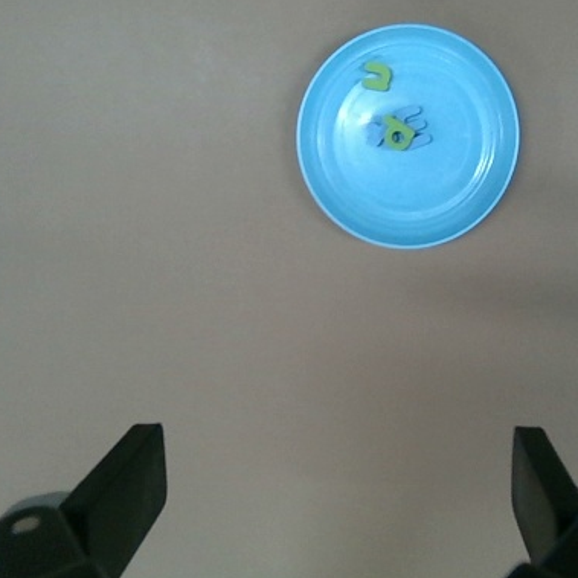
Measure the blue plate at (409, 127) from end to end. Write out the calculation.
True span ≈ 19.9 cm
Endpoints: (407, 25), (407, 247)
Span in the image = 247 - 25 = 222 px
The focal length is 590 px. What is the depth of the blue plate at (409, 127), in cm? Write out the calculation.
Depth = focal length · true span / span in the image = 590 · 19.9 / 222 = 52.9 cm
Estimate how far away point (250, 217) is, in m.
0.57
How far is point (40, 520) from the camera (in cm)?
10.5
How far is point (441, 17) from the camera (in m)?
0.53
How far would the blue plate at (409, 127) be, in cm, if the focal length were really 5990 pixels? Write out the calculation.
Depth = focal length · true span / span in the image = 5990 · 19.9 / 222 = 536.9 cm
